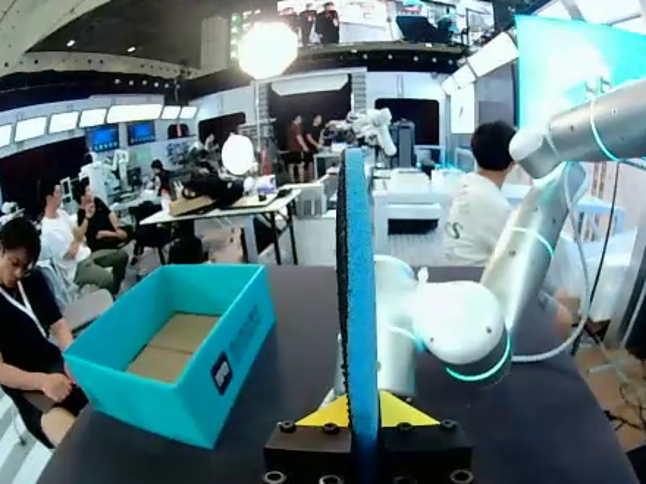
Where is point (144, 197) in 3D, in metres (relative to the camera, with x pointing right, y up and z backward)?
(-1.883, 0.504, -2.861)

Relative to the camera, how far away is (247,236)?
8.862 ft

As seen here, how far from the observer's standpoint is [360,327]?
8.2 centimetres

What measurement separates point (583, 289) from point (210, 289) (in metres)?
1.979

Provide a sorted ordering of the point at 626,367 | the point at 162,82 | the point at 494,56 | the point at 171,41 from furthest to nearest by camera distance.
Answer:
the point at 162,82, the point at 171,41, the point at 494,56, the point at 626,367

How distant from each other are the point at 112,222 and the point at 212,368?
10.097ft

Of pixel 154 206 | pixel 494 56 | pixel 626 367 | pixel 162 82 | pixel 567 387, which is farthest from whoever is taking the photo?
pixel 162 82

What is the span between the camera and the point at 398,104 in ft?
19.507

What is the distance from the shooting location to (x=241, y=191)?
86.68 inches

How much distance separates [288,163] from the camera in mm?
5162

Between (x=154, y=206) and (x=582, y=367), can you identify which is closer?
(x=582, y=367)

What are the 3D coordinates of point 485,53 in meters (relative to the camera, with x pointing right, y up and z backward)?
(2.859, 3.704, -4.509)

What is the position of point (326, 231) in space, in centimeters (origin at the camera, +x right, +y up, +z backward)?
(2.9, 8.9, -252.5)

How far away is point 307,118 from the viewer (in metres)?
5.712

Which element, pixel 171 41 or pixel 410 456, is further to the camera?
pixel 171 41

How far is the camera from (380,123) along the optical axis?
10.053 ft

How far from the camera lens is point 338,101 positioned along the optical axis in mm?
5744

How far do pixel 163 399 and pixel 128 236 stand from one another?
3.076 metres

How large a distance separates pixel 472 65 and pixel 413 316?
21.303ft

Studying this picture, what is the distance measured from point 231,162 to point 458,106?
465.5 centimetres

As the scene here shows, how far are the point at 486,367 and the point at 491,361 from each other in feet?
0.041

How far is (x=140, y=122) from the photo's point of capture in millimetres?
5521

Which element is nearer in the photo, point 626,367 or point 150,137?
point 626,367
